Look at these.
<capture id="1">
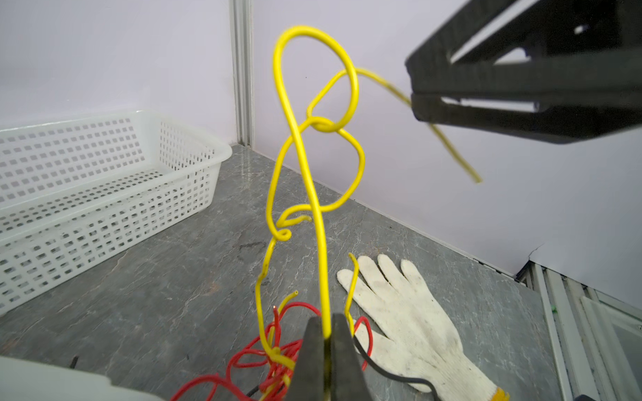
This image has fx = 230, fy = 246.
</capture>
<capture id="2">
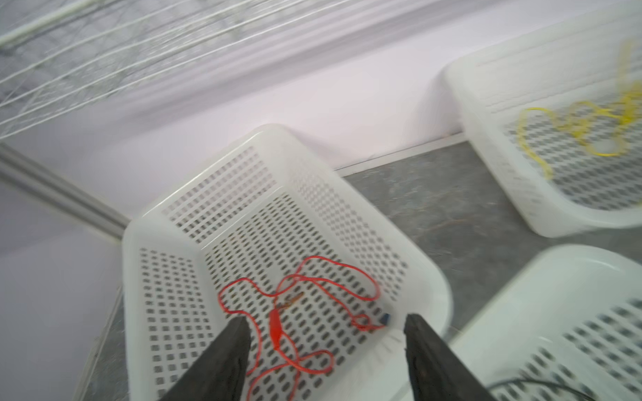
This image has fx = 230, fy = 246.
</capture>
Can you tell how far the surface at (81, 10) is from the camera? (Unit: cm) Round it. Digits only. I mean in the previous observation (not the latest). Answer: 35
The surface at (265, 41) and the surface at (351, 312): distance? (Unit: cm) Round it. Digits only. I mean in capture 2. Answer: 33
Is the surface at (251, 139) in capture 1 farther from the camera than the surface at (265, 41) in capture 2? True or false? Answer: true
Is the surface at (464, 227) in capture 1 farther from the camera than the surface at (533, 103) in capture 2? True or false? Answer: true
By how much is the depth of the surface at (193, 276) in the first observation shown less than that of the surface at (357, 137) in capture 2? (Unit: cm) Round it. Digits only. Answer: 9
